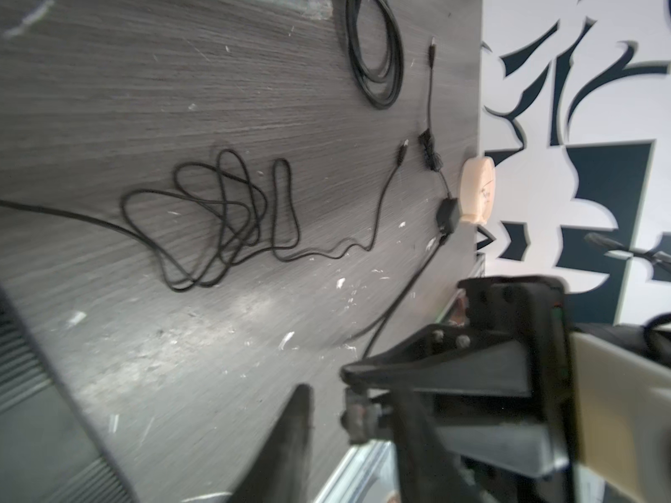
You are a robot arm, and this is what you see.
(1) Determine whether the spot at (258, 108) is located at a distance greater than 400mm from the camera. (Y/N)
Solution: N.
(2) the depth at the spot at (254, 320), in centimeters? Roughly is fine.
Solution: 21cm.
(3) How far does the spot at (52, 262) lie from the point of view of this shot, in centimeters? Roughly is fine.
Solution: 13cm.
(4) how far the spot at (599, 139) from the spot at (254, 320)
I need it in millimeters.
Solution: 715mm.
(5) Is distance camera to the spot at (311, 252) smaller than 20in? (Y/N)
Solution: Y.
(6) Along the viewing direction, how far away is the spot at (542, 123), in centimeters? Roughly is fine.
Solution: 57cm.
